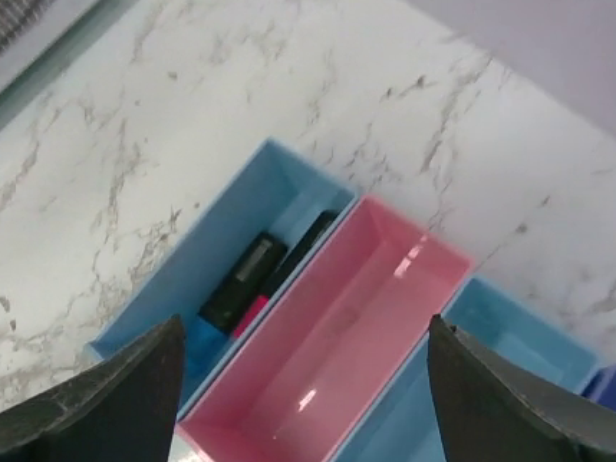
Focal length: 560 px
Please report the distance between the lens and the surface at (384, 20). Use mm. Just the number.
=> 450
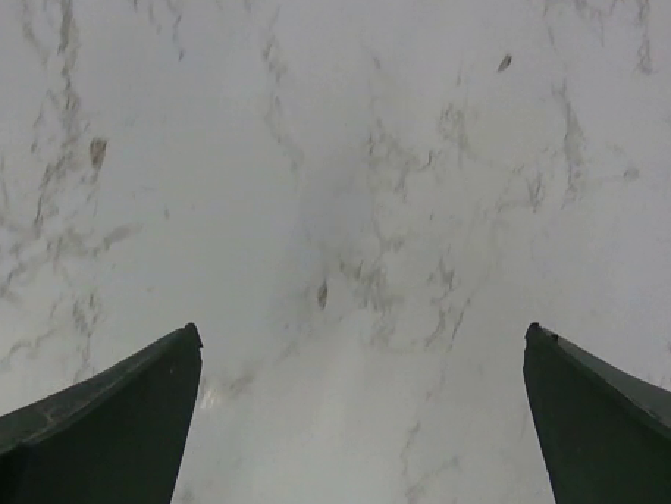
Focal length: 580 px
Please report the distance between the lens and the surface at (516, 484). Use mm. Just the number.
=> 332
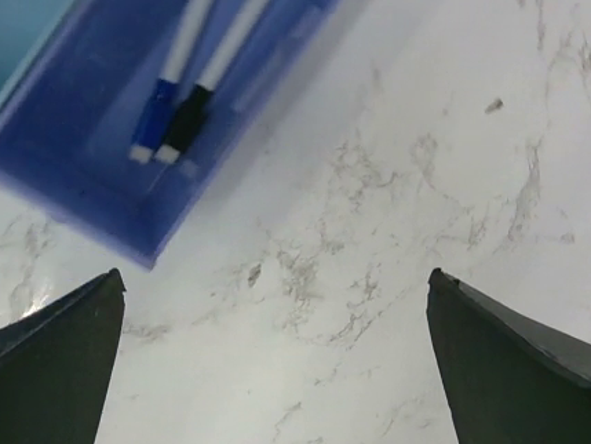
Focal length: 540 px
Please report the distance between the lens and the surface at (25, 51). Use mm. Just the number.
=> 237
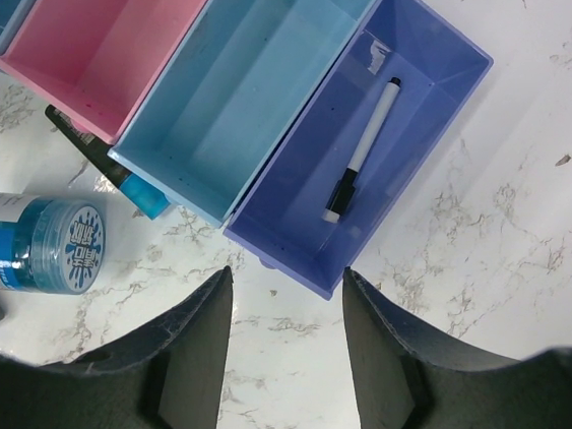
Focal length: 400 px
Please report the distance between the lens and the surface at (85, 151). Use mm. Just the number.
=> 283
